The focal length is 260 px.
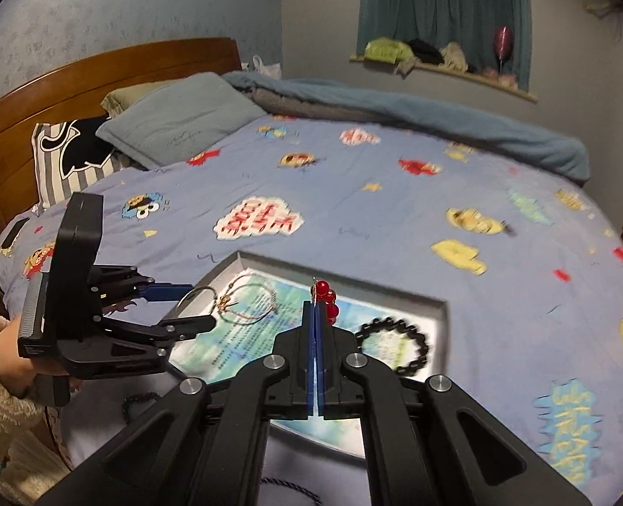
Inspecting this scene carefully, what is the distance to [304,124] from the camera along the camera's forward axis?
3.255ft

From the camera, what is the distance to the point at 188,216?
0.498 m

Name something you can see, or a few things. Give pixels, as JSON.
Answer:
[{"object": "wooden headboard", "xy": [100, 72]}, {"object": "bangle", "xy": [195, 297]}, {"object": "red bead necklace", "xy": [326, 299]}]

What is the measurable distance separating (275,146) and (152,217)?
46.8 cm

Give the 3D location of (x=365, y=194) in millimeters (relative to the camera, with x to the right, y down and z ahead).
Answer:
(116, -127, 551)

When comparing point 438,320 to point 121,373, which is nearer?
point 121,373

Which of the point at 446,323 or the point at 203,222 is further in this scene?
the point at 203,222

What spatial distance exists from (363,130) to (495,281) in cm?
81.2

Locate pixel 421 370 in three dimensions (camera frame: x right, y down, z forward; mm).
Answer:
(115, 123, 239)

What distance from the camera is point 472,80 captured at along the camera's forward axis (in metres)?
1.454

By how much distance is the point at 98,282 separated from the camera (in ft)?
0.591

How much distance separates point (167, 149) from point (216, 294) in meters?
0.637

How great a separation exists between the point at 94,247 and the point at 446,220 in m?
0.525

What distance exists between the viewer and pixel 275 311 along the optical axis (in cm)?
32.0

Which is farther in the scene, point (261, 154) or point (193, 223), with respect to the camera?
point (261, 154)

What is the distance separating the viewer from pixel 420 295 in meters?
0.285

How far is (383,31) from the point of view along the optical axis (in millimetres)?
1680

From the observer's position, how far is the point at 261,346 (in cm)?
27.9
